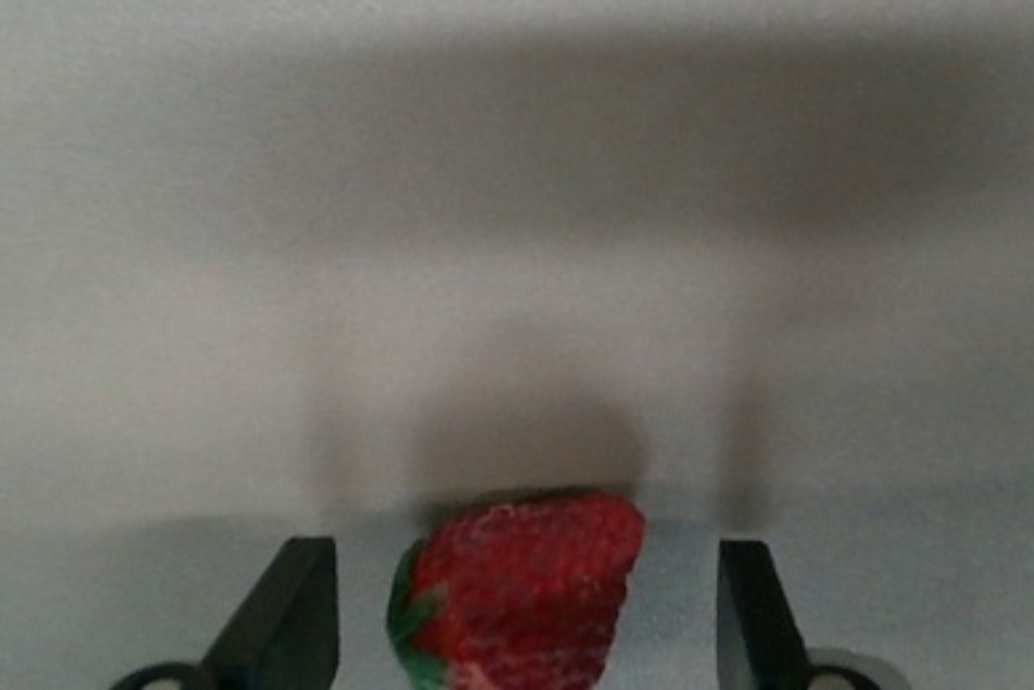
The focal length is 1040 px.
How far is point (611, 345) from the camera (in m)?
0.15
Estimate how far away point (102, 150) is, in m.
0.14
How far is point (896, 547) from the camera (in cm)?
15.6
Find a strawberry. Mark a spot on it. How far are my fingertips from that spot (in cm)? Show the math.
Where the fingertips would meet: at (524, 591), depth ≈ 16.4 cm
Strawberry: at (507, 600), depth ≈ 14.2 cm
Ahead = object depth − fingertip depth = 14.2 − 16.4 = -2.2 cm
Right of the fingertips ≈ -0.1 cm
Down from the fingertips ≈ -0.7 cm
Total distance = √(ahead² + right² + down²) = √((-2.2)² + (-0.1)² + (-0.7)²) = 2.3 cm
